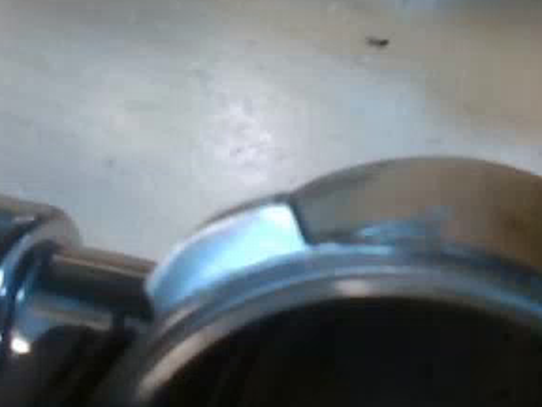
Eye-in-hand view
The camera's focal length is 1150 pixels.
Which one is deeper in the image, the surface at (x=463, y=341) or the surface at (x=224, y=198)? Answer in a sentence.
That would be the surface at (x=224, y=198).
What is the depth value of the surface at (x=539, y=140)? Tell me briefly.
Roughly 9.6 inches.
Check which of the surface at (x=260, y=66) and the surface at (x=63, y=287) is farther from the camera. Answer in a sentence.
It would be the surface at (x=260, y=66).
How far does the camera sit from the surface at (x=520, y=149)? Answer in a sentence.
The camera is 9.7 inches from the surface at (x=520, y=149).
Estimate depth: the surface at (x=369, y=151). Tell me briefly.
Depth: 10.0 inches.
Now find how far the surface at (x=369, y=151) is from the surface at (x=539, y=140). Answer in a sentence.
It comes to 1.5 inches.
